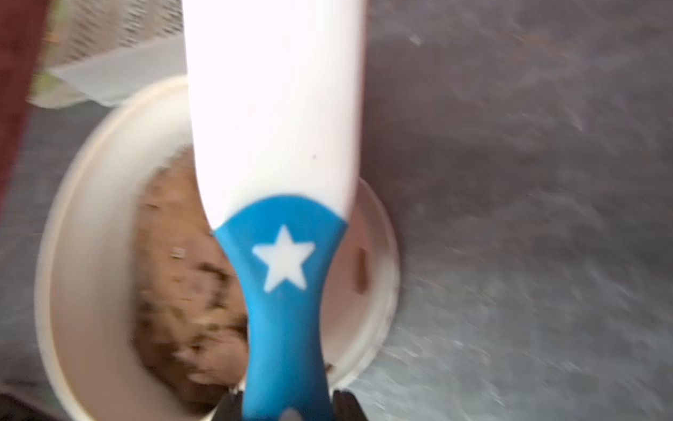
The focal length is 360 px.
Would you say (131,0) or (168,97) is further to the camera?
(131,0)

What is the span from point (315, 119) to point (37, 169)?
650 mm

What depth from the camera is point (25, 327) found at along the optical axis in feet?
1.435

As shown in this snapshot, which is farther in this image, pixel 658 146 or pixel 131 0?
pixel 131 0

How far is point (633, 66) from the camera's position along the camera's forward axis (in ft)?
1.015

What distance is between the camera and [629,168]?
0.962 ft

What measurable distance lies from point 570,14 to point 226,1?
360mm

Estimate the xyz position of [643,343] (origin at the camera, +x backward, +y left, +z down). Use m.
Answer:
(-0.265, -0.195, 0.080)

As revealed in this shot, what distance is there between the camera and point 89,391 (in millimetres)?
206

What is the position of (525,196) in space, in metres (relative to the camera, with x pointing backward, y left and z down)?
(-0.307, -0.144, -0.010)

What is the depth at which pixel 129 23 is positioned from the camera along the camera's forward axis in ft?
1.695

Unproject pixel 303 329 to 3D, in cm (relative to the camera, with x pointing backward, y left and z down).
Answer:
(-7.3, 0.7, 2.2)

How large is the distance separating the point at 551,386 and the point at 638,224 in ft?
0.395

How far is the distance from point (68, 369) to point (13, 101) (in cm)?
65.9

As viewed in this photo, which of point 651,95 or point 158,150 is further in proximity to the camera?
point 651,95

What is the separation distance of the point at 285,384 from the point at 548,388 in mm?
268

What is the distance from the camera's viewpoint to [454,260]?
30.9 cm

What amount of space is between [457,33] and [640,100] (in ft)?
0.482

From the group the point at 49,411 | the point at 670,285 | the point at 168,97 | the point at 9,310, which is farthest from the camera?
the point at 9,310

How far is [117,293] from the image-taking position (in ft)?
0.861

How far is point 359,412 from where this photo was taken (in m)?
0.068

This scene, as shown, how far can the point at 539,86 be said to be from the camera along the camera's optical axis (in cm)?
32.6

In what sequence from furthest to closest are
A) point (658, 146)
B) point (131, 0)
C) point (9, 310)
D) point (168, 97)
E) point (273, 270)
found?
point (131, 0) > point (9, 310) > point (658, 146) > point (168, 97) > point (273, 270)
